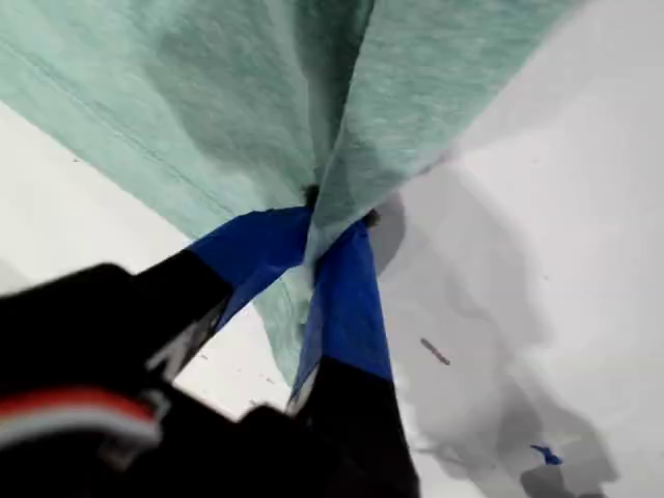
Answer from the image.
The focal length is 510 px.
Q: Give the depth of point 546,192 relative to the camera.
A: 12.9 centimetres
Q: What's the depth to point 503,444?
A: 22.7 centimetres
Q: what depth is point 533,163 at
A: 12.3 centimetres
